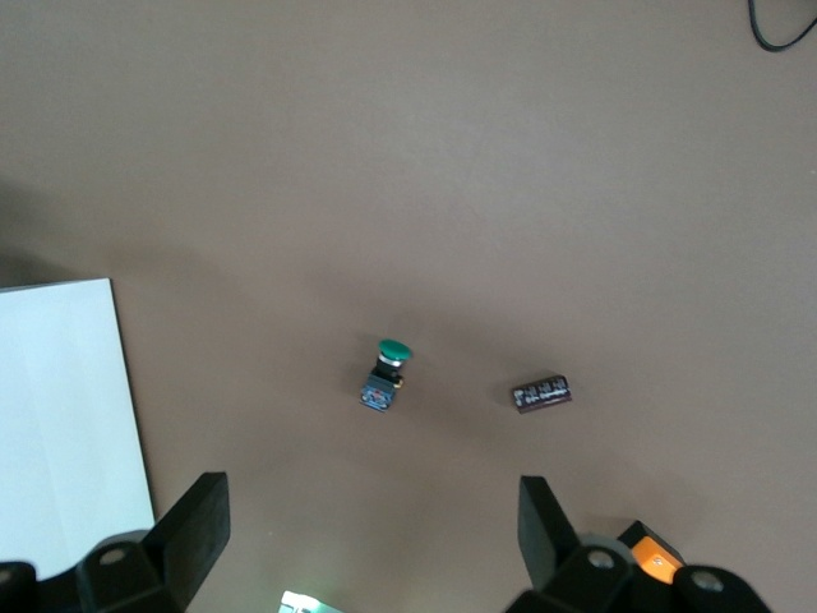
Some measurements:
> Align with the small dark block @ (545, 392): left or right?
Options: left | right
right
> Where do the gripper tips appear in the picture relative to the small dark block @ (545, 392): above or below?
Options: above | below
below
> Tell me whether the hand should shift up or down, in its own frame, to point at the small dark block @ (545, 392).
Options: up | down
down
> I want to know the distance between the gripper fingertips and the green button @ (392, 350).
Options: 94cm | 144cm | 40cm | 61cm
40cm
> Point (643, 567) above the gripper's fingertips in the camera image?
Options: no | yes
no
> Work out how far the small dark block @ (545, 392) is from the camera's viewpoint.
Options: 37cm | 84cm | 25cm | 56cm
56cm
